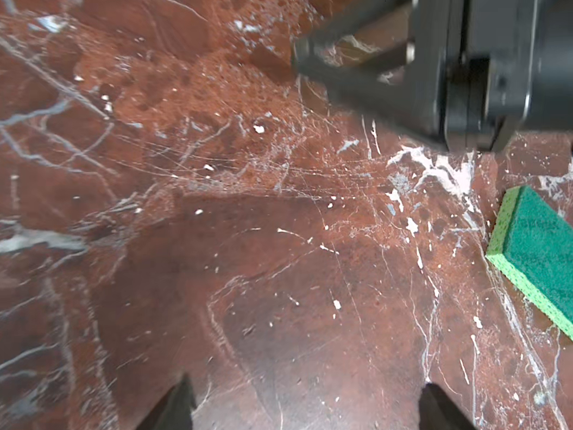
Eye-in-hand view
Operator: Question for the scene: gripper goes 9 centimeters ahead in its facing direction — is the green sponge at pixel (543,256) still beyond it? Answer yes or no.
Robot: Yes.
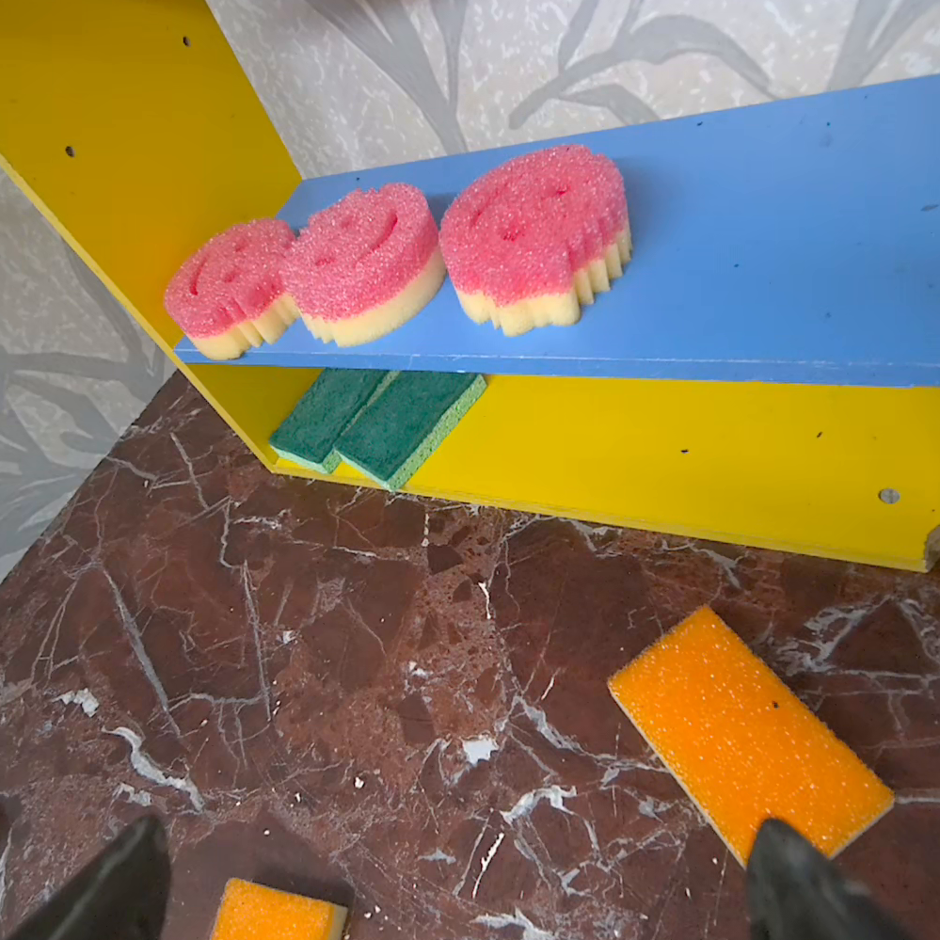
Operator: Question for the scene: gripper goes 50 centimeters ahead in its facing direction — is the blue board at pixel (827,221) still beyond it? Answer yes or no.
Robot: No.
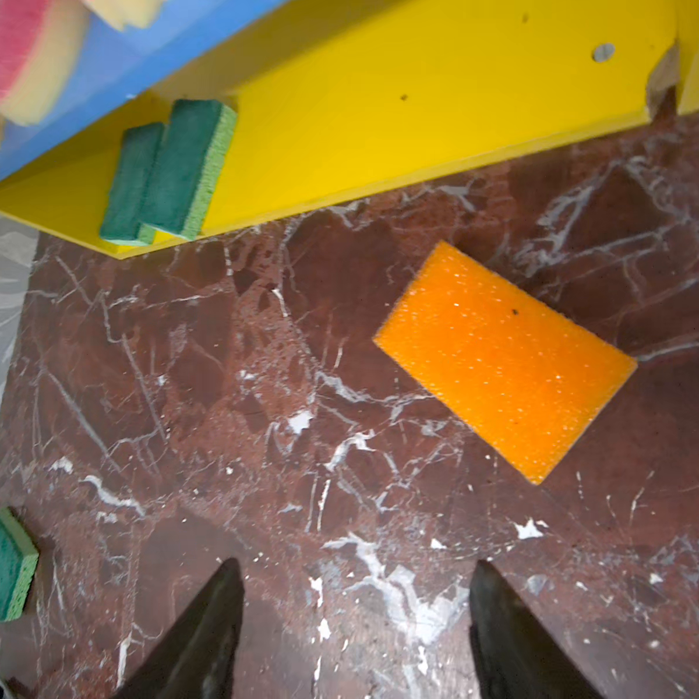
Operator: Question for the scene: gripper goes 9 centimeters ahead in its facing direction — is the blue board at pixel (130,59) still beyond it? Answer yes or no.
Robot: Yes.
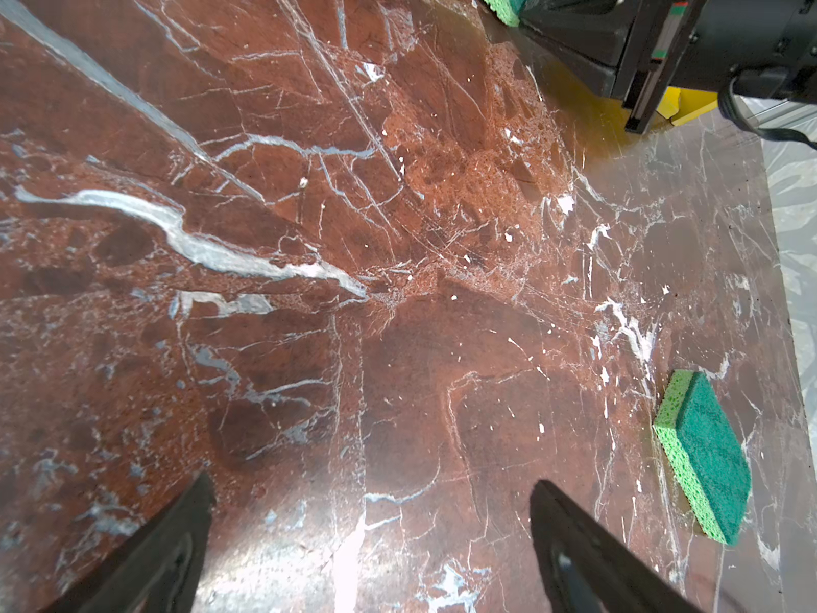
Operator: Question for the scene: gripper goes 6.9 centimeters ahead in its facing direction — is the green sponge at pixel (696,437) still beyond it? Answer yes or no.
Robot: Yes.
